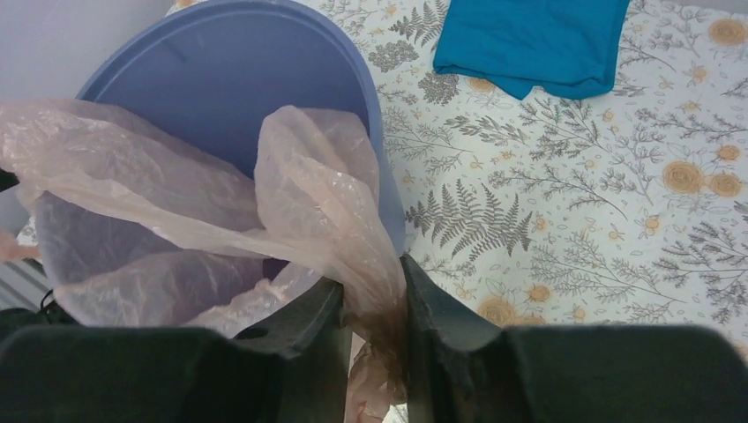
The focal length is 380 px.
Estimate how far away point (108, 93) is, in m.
0.291
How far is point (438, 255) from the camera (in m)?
0.463
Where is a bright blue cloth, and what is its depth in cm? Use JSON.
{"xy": [520, 43], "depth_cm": 50.3}
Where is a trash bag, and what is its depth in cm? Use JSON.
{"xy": [162, 269], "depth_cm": 26.0}
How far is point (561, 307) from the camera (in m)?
0.417
